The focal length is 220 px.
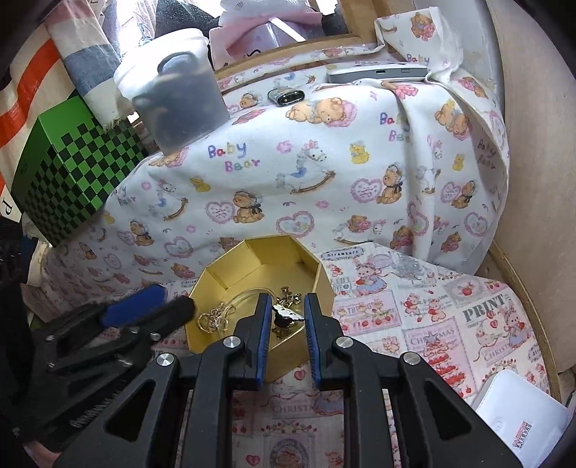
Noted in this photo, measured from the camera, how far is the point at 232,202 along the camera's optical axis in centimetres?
19.1

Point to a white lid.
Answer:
[162, 53]

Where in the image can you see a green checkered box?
(72, 173)

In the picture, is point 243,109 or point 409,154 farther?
point 243,109

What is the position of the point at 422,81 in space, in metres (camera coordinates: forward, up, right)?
(0.131, 0.146, 0.121)

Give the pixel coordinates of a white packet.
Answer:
(518, 414)

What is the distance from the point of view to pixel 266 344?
83 millimetres

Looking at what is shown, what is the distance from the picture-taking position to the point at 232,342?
78 mm

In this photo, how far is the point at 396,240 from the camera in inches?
8.67

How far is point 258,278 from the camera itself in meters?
0.224

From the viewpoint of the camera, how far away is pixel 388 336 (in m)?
0.148

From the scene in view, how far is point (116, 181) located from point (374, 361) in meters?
0.284

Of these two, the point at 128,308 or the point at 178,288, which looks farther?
the point at 178,288

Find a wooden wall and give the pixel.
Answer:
[533, 180]

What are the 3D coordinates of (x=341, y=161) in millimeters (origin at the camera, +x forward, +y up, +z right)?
(156, 62, 40)

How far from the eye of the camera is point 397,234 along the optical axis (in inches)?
8.43

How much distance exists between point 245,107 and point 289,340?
0.233 m

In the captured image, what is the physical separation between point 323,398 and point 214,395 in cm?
10.4

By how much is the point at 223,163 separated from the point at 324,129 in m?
0.080

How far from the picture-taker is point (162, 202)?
185 millimetres

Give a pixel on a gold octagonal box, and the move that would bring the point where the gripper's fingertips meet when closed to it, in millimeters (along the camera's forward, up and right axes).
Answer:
(259, 252), offset (93, 27, -30)
